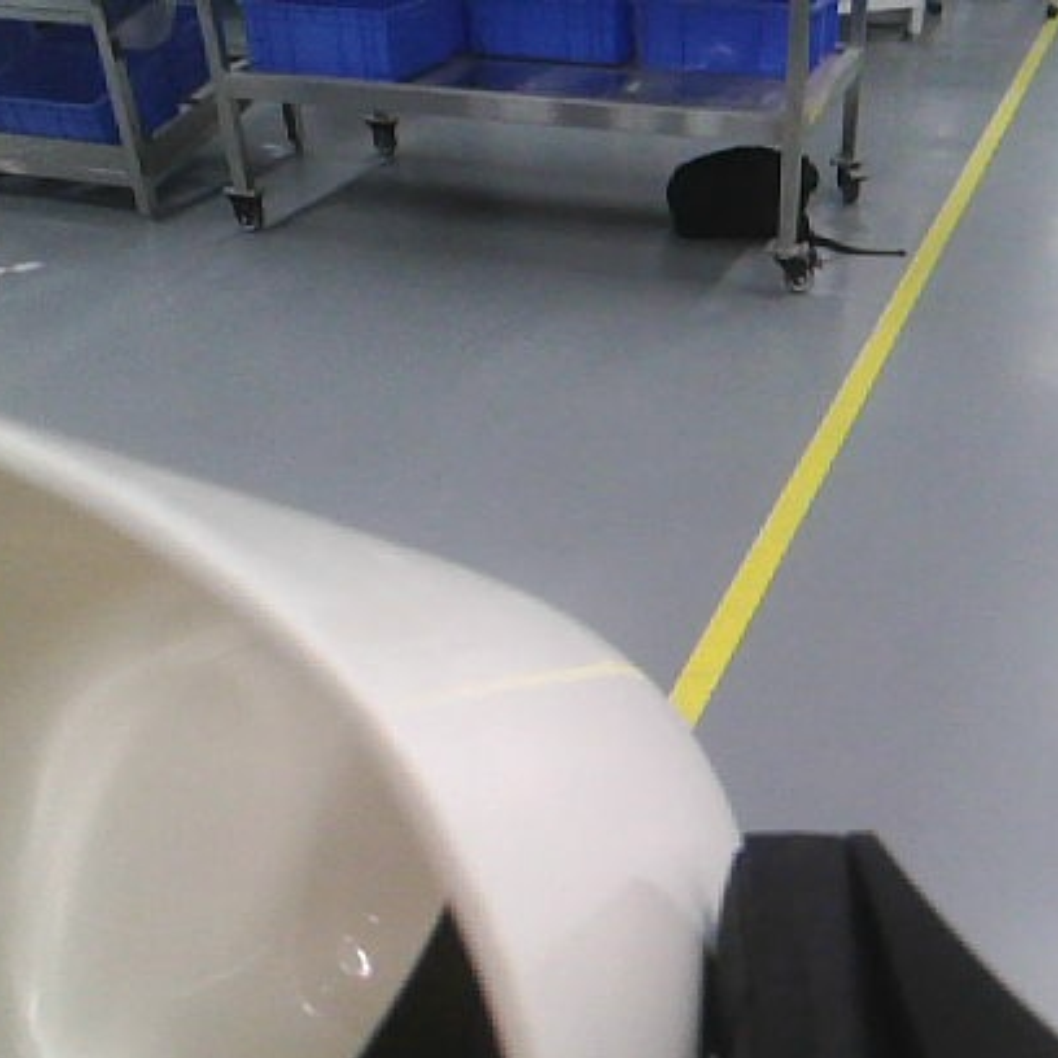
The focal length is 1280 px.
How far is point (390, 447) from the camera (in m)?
2.27
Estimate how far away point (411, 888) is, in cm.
16.1
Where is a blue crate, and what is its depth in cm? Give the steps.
Position in the image: (390, 40)
Edges: (247, 40), (465, 40)
Size in pixels = 465 − 247 = 218 px
Actual size ≈ 50.2 cm
Depth = focal length × actual size ÷ size in pixels = 1280 × 50.2 ÷ 218 = 294.8 cm
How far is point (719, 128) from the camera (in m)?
2.75
